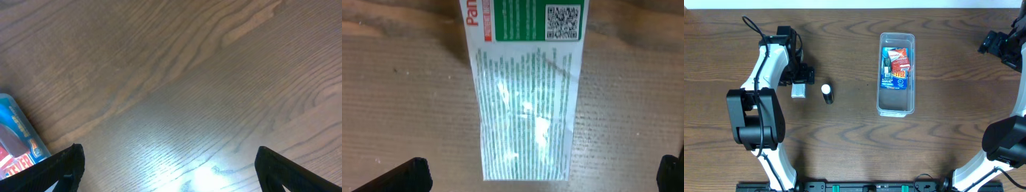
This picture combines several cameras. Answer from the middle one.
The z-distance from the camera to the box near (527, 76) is 0.100 m.
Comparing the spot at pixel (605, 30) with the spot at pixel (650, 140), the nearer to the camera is the spot at pixel (605, 30).
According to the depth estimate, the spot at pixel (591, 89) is 0.135 m from the camera.
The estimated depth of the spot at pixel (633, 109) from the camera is 0.139 m.
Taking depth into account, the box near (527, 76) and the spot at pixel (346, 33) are 0.104 m apart.
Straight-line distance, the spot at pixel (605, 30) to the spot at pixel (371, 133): 0.160 m.
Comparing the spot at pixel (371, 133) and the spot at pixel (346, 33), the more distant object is the spot at pixel (371, 133).
